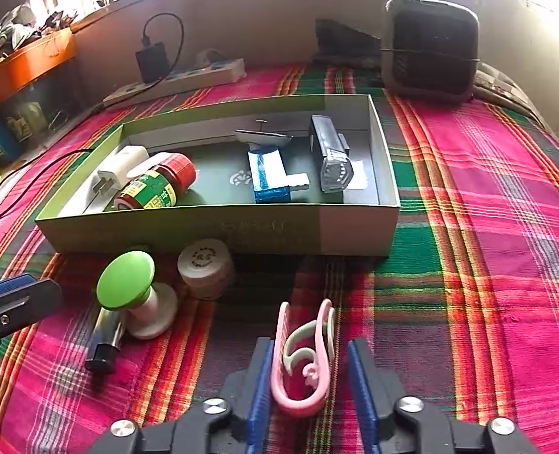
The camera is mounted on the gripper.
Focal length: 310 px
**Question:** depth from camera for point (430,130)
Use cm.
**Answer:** 26.5 centimetres

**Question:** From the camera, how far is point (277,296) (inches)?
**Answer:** 5.8 inches

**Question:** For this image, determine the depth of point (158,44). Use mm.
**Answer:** 436 millimetres

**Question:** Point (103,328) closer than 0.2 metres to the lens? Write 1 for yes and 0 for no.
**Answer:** 1

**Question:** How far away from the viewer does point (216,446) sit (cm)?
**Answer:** 6.0 centimetres

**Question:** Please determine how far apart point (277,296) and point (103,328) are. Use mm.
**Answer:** 93 millimetres

